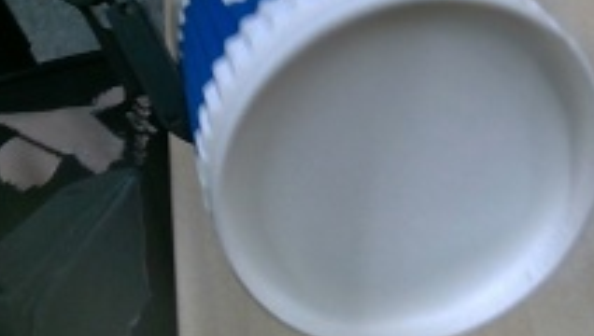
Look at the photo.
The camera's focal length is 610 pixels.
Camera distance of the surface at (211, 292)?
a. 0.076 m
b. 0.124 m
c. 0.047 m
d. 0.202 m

d

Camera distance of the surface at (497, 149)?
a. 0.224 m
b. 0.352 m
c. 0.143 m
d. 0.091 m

d

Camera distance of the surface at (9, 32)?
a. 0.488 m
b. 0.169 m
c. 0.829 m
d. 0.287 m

a

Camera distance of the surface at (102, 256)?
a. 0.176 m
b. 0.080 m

b

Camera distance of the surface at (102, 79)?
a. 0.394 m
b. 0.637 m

a

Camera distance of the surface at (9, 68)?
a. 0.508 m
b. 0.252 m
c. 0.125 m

a

